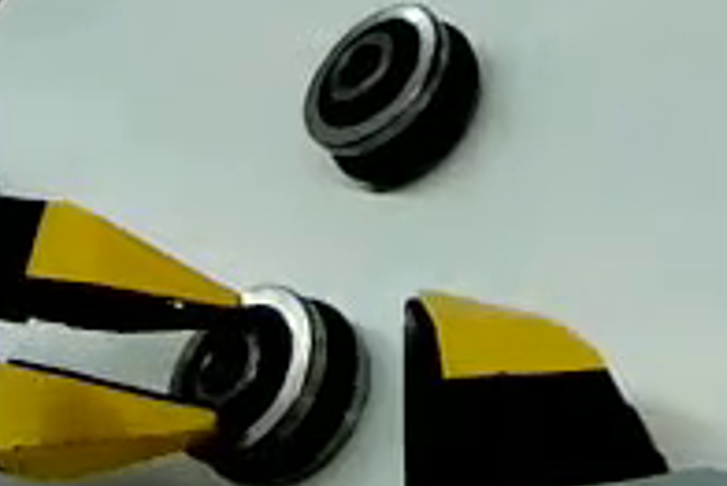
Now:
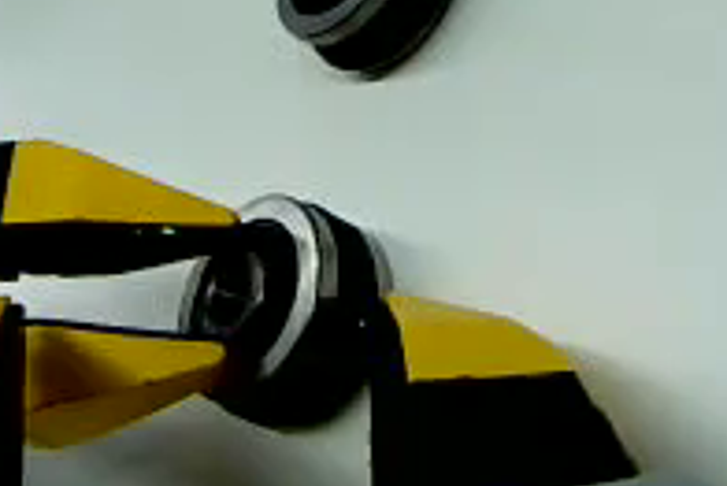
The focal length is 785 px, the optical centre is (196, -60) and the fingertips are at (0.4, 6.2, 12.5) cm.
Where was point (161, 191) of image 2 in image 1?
[175, 267]
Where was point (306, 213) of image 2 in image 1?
[304, 306]
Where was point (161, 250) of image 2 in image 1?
[165, 318]
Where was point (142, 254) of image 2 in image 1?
[147, 319]
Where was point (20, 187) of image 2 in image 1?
[46, 244]
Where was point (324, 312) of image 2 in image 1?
[309, 397]
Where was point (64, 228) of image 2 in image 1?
[83, 288]
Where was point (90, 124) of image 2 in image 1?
[110, 190]
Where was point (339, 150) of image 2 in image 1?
[347, 251]
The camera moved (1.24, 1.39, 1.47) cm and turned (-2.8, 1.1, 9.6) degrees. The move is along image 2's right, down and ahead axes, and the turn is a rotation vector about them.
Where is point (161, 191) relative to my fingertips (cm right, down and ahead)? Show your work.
Match in image 1: (175, 267)
Lens distortion: too large to triangulate
Estimated depth ≈ 14.3 cm
Right of the camera = (x - centre x) × depth / focal length = (161 - 196) × 14.3 / 785 = -0.6 cm
Down from the camera = (y - centre y) × depth / focal length = (191 - (-60)) × 14.3 / 785 = 4.6 cm
From the fingertips = (right, down, depth) - fingertips = (-0.6, 4.6, 14.3) - (0.4, 6.2, 12.5) = (-1.0, -1.6, 1.8) cm
Between the fingers? no
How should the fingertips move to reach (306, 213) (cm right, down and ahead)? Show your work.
Match in image 1: (304, 306)
Lens distortion: too large to triangulate
Estimated depth ≈ 13.1 cm
Right of the camera ≈ 1.9 cm
Down from the camera ≈ 4.8 cm
From the fingertips = (right, down, depth) - fingertips = (1.9, 4.8, 13.1) - (0.4, 6.2, 12.5) = (1.5, -1.4, 0.6) cm
Between the fingers? maybe
